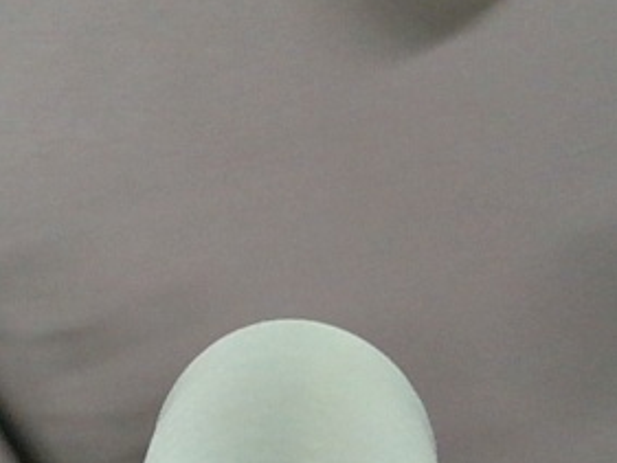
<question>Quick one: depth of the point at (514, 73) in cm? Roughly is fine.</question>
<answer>35</answer>
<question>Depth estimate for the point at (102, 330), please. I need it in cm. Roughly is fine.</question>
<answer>40</answer>
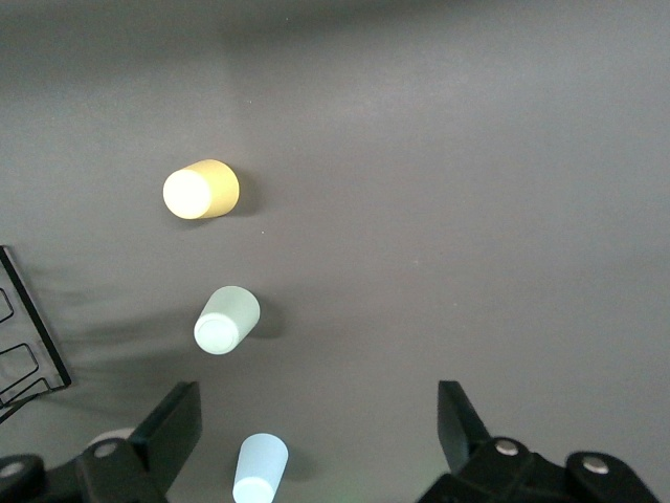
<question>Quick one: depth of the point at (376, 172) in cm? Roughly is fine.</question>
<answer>54</answer>
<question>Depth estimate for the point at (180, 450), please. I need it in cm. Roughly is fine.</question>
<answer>13</answer>
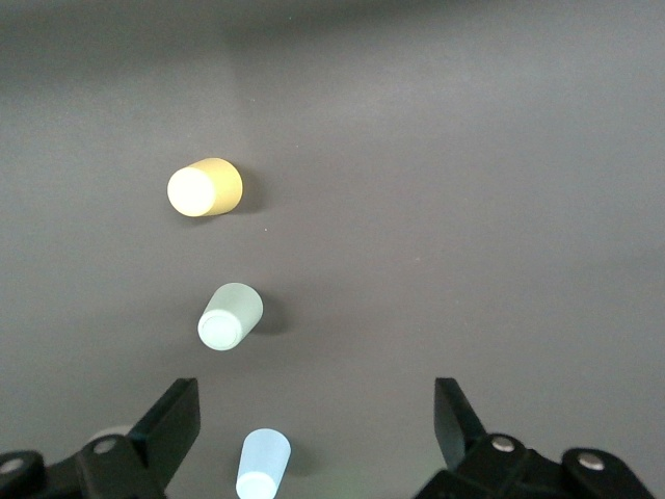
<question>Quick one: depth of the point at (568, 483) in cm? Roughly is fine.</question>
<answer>9</answer>
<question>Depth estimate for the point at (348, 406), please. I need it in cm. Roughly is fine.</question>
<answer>62</answer>
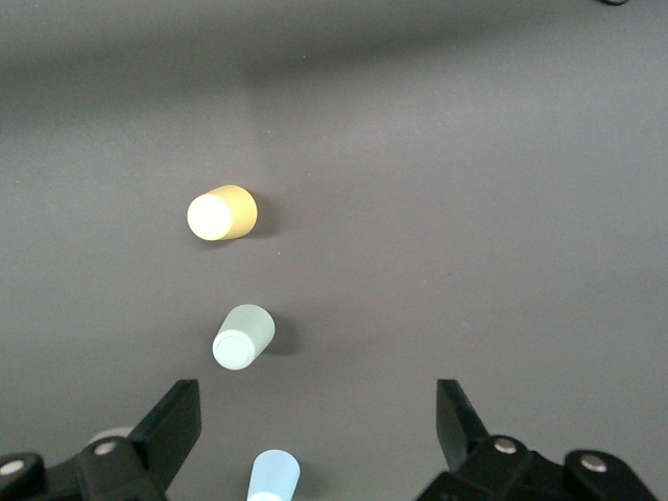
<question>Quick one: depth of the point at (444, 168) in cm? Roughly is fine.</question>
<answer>56</answer>
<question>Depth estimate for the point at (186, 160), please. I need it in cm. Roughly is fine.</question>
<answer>57</answer>
